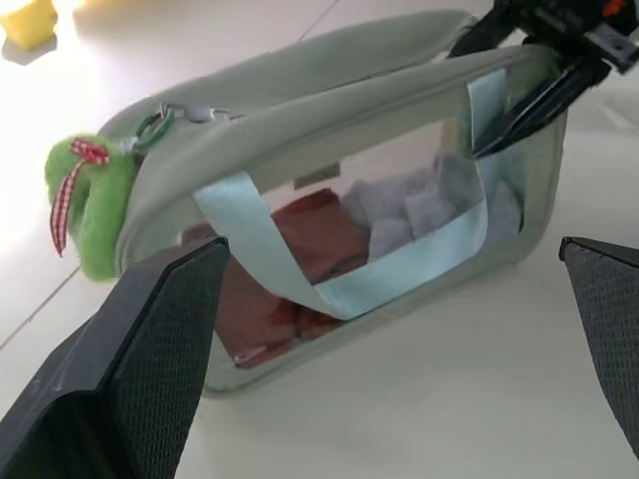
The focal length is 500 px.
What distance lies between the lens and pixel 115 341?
0.065m

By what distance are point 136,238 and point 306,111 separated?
0.292ft

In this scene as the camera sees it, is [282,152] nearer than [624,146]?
Yes

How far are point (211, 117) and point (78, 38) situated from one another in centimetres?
50.0

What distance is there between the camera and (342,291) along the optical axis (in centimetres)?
26.5

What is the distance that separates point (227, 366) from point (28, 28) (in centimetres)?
54.9

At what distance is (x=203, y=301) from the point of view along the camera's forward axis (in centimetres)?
8.8

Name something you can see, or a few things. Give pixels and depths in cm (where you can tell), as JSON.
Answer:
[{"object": "pale green see-through pouch", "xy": [364, 155]}, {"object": "fuzzy lime keychain", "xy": [86, 201], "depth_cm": 22.4}]

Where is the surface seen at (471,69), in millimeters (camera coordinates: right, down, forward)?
(70, -79, 224)

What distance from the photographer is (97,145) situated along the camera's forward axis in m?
0.219

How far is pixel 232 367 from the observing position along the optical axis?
0.286 meters

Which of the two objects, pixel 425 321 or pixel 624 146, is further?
pixel 624 146

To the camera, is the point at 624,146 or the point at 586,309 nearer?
the point at 586,309

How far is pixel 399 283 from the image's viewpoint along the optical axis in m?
0.281

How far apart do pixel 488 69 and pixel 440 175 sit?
0.078 metres

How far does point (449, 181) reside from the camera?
0.948 ft

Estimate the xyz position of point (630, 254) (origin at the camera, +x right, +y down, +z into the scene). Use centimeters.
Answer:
(5.2, 0.3, 8.1)

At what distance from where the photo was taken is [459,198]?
0.291m
